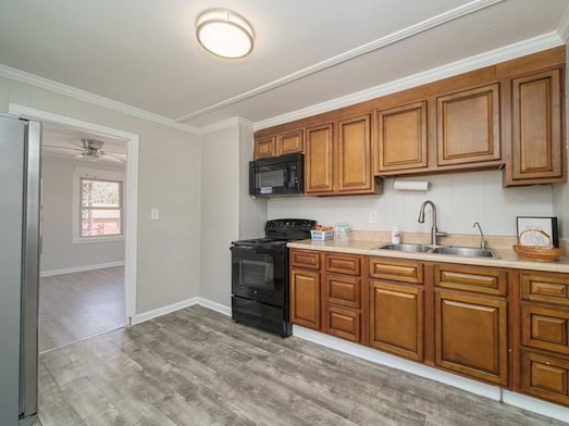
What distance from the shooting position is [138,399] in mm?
1757

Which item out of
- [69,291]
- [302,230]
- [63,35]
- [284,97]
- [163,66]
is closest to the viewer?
[63,35]

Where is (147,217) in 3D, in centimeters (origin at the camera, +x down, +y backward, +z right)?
(5, -309, -162)

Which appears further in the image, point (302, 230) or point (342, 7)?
point (302, 230)

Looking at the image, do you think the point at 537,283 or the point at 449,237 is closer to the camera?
the point at 537,283

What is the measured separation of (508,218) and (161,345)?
3.23m

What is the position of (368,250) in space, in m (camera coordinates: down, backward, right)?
(0.31, -2.03, 0.70)

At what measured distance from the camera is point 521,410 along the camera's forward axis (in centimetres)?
150

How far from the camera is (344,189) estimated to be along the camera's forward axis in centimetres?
250

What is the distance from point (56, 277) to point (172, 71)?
5.12m

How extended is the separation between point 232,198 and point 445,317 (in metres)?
2.48

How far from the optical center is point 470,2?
52.2 inches

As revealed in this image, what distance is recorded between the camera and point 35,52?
6.42 feet

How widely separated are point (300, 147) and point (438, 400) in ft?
8.12

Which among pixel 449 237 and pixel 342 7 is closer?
pixel 342 7

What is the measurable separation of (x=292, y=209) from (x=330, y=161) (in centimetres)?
91

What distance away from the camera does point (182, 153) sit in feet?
11.2

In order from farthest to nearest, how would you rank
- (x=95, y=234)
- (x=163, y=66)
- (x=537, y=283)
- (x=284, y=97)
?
(x=95, y=234) > (x=284, y=97) > (x=163, y=66) > (x=537, y=283)

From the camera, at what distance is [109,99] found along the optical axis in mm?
2728

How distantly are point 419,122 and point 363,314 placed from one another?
5.53ft

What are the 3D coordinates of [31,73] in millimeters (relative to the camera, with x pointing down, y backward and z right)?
(-1192, -2242, -2142)

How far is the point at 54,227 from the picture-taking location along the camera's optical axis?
5348mm

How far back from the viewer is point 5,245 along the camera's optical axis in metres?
1.46
